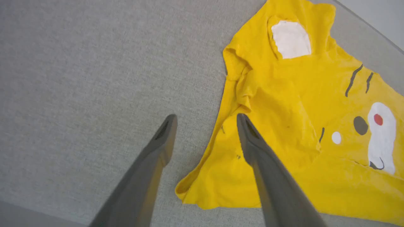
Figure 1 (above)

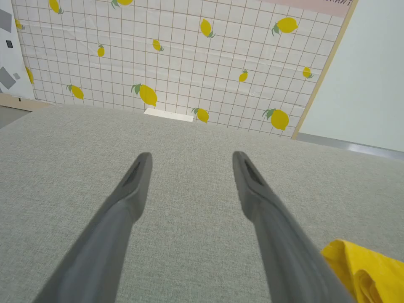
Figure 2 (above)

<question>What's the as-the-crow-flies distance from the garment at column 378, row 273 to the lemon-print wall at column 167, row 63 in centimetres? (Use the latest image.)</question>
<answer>around 83.7 cm</answer>
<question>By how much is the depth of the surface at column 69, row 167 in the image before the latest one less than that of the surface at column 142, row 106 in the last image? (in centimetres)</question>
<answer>78.5 cm</answer>
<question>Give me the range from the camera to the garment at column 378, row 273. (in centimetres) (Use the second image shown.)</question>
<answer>around 18.0 cm</answer>
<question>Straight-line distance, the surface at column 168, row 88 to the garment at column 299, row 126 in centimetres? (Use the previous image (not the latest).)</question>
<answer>around 15.5 cm</answer>
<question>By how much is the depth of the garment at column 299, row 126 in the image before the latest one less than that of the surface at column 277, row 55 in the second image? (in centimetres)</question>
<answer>61.3 cm</answer>
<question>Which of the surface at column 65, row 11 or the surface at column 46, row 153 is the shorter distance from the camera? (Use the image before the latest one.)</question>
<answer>the surface at column 46, row 153</answer>
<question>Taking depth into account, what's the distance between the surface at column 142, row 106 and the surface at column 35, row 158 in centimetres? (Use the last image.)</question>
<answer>around 71.6 cm</answer>
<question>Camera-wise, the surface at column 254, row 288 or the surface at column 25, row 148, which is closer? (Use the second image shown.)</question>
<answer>the surface at column 254, row 288</answer>
